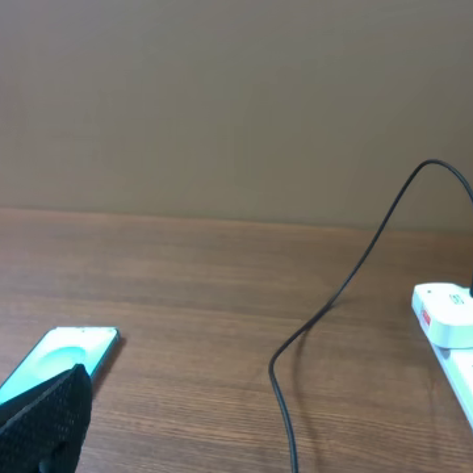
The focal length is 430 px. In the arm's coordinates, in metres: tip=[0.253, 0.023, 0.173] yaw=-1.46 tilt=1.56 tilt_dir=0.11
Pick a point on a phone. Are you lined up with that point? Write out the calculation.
Phone: at (71, 346)
Going straight down, the gripper lands: below the image
Gap right in the image ≈ -0.200 m
Gap up in the image ≈ 0.230 m
Image right, in the arm's axes = (cos(yaw), sin(yaw)) = (cos(-1.46), sin(-1.46)) = (0.111, -0.994)
Image up, in the arm's axes = (-sin(yaw), cos(yaw)) = (0.994, 0.111)
Move = gap right × image right + gap up × image up = -0.200 × (0.111, -0.994) + 0.230 × (0.994, 0.111) = (0.206, 0.224) m
Target = tip + move = (0.253, 0.023) + (0.206, 0.224) = (0.459, 0.247) m
Length of the move = √(0.206² + 0.224²) = 0.304 m
Lined up (within 0.02 m)? 0.304 ≥ 0.02, so no
